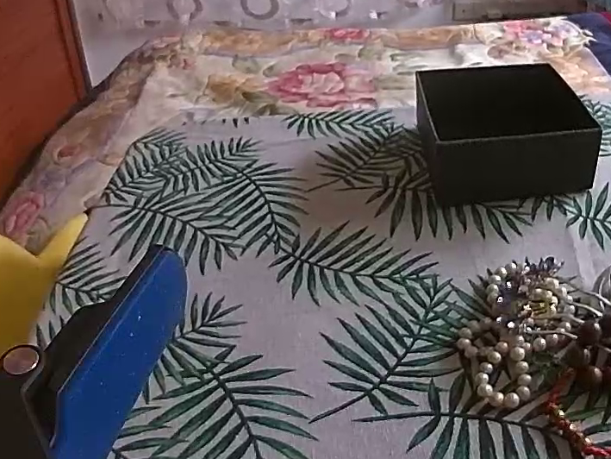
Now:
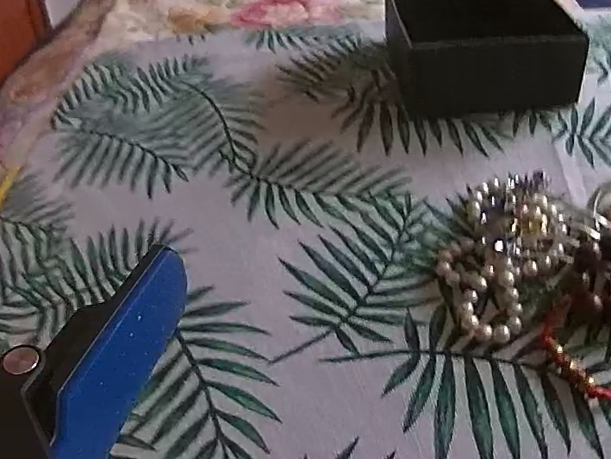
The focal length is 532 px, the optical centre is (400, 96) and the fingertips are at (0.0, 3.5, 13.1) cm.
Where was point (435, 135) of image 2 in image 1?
[460, 220]
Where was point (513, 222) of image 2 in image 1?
[526, 303]
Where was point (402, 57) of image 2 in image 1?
[432, 150]
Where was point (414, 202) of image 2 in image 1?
[440, 283]
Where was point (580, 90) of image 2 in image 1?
[594, 176]
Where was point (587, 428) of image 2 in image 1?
out of view
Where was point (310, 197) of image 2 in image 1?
[347, 277]
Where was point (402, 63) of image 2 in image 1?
[431, 155]
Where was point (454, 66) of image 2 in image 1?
[478, 158]
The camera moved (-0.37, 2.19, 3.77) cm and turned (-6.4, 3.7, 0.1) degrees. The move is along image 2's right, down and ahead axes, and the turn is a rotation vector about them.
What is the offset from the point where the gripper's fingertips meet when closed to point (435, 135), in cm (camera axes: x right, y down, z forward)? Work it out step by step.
Match in image 1: (460, 220)
Lens distortion: too large to triangulate
Depth: about 34.6 cm
Right of the camera = (x - centre x) * depth / focal length = (435 - 400) * 34.6 / 532 = 2.3 cm
Down from the camera = (y - centre y) * depth / focal length = (135 - 96) * 34.6 / 532 = 2.5 cm
From the fingertips = (right, down, depth) - fingertips = (2.3, 2.5, 34.6) - (0.0, 3.5, 13.1) = (2.3, -1.0, 21.5) cm
Is that point where the fingertips would close? no
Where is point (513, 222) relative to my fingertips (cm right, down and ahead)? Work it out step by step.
Match in image 1: (526, 303)
Lens distortion: too large to triangulate
Depth: about 25.9 cm
Right of the camera: about 5.7 cm
Down from the camera: about 6.3 cm
From the fingertips = (right, down, depth) - fingertips = (5.7, 6.3, 25.9) - (0.0, 3.5, 13.1) = (5.7, 2.8, 12.8) cm
Is that point where the fingertips would close? no
